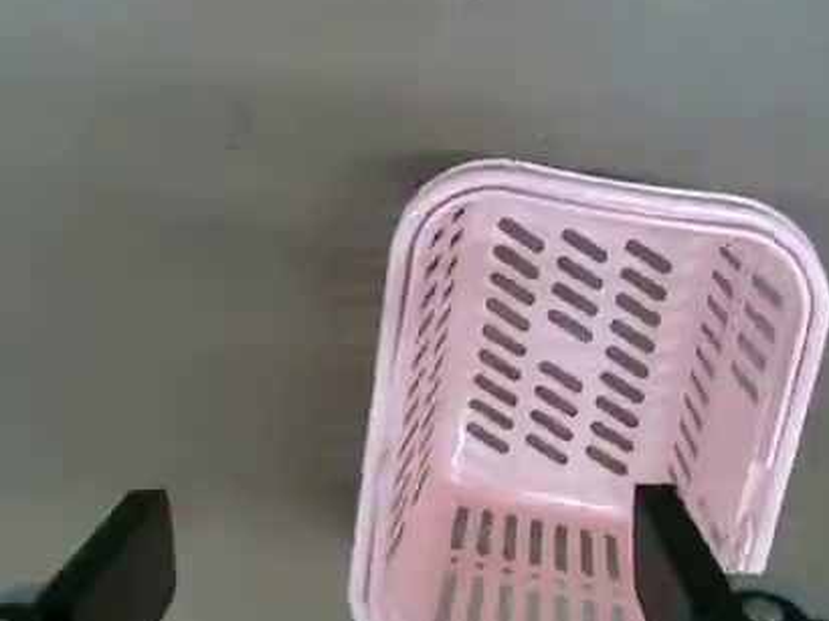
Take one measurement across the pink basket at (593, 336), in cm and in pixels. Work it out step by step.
True size: about 19.7 cm
Edge pixels: (372, 408), (787, 474)
Apparent size = sqrt((787 - 372)^2 + (474 - 408)^2) = 420 px
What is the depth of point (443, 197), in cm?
35.3
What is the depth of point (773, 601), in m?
0.10
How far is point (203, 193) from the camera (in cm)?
52.8
